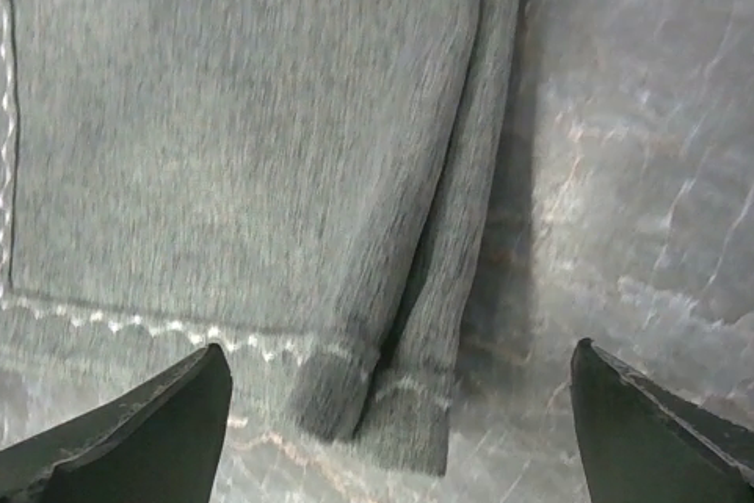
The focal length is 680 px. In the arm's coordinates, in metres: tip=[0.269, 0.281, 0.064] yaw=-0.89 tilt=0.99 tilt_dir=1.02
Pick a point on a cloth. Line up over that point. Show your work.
Cloth: pixel (245, 63)
Where the gripper would land: (438, 353)
Offset right in the picture ≈ -0.090 m
Offset up in the picture ≈ 0.097 m
Picture right, in the arm's axes = (cos(yaw), sin(yaw)) = (cos(-0.89), sin(-0.89)) = (0.629, -0.777)
Picture up, in the arm's axes = (-sin(yaw), cos(yaw)) = (0.777, 0.629)
Move = offset right * picture right + offset up * picture up = -0.090 * (0.629, -0.777) + 0.097 * (0.777, 0.629) = (0.019, 0.131) m
New position = tip + move = (0.269, 0.281) + (0.019, 0.131) = (0.288, 0.412) m
Length of the move = sqrt(0.019^2 + 0.131^2) = 0.132 m
Lined up already (within 0.02 m)? 0.132 >= 0.02, so no
